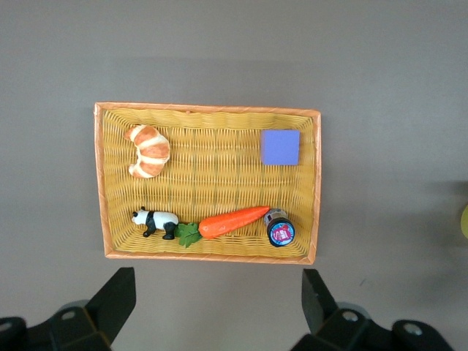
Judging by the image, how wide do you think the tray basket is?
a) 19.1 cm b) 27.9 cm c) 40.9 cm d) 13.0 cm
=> b)
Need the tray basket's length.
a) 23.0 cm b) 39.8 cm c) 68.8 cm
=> b)
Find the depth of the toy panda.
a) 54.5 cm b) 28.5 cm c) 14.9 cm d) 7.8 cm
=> a)
